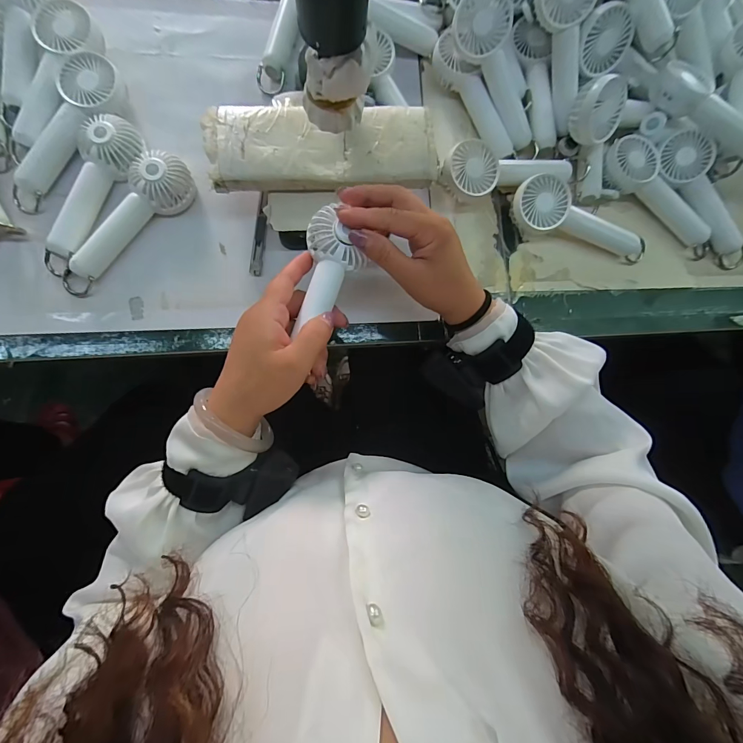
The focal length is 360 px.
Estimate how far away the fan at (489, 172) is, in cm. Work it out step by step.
Opposite edges: (448, 153), (567, 181)
True size ≈ 13.3 cm
Size in the image = √((567 - 448)² + (181 - 153)²) = 122 px
Depth = focal length × true size / size in the image = 360 × 13.3 / 122 = 39.2 cm
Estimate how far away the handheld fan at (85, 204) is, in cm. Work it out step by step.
Opposite edges: (129, 121), (45, 264)
True size ≈ 16.1 cm
Size in the image = √((129 - 45)² + (264 - 121)²) = 166 px
Depth = focal length × true size / size in the image = 360 × 16.1 / 166 = 34.9 cm
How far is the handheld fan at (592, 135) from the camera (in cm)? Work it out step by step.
Opposite edges: (613, 73), (578, 201)
True size ≈ 14.4 cm
Size in the image = √((613 - 578)² + (201 - 73)²) = 133 px
Depth = focal length × true size / size in the image = 360 × 14.4 / 133 = 39.0 cm
